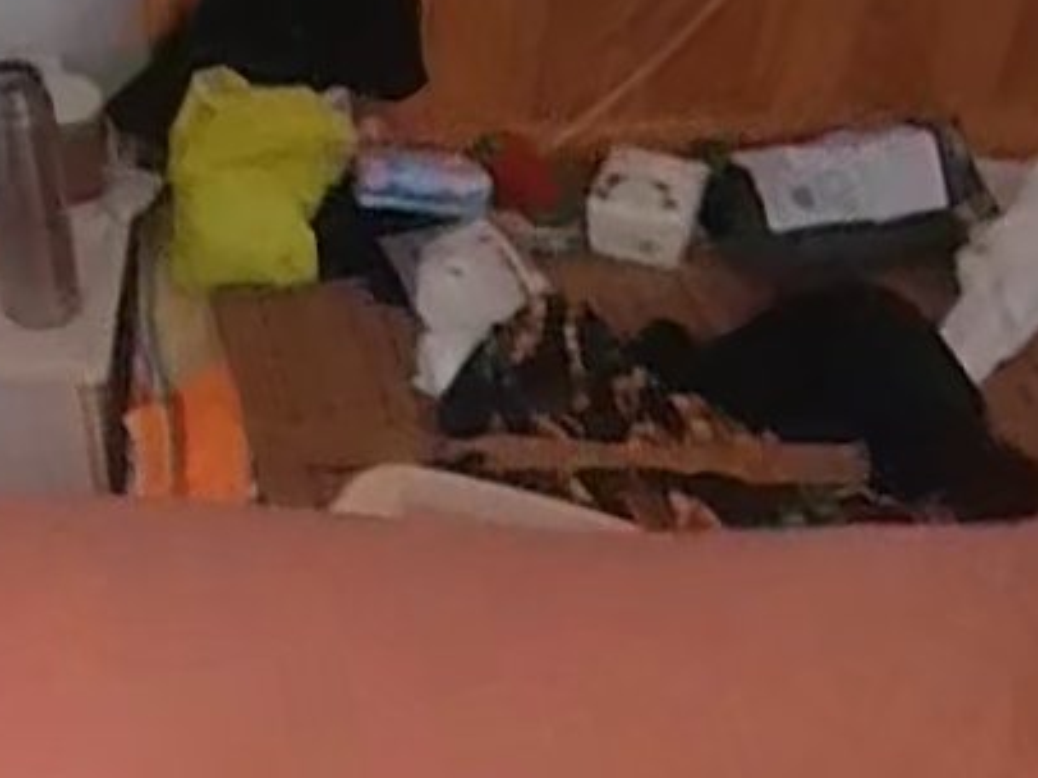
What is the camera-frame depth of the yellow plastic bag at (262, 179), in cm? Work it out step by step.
Edges: (227, 68), (227, 287)
Actual size across the view ~ 23.0 cm
Apparent size = 287 - 68 = 219 px
Focal length ~ 1490 px
Depth = focal length * actual size / apparent size = 1490 * 23.0 / 219 = 156.5 cm
